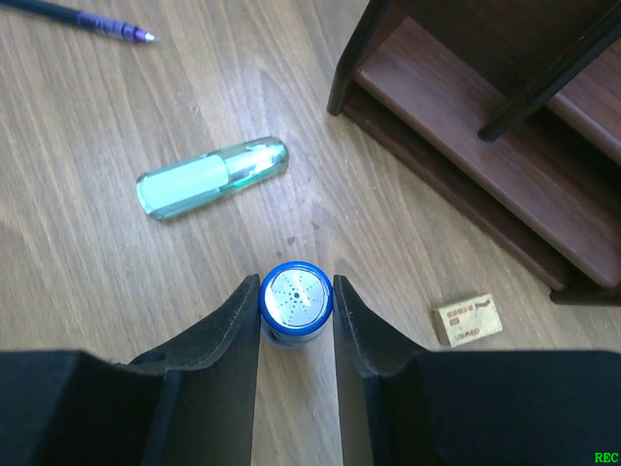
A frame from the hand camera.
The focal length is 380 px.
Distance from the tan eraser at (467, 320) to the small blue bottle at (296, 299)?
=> 12.1 centimeters
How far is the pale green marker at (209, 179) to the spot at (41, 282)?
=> 10.5 centimeters
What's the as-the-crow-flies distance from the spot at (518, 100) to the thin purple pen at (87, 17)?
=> 24.1 centimeters
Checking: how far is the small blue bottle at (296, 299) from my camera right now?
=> 13.1 centimeters
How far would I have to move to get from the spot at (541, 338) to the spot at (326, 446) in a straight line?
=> 14.0 centimeters
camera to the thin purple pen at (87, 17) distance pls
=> 22.3 centimeters
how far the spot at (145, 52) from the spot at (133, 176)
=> 7.9 centimeters
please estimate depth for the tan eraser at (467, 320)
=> 20.8 centimeters
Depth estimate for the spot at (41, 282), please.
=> 20.1 centimeters
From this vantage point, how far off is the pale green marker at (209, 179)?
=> 20.7 centimeters
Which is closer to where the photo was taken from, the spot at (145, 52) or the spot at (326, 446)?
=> the spot at (326, 446)
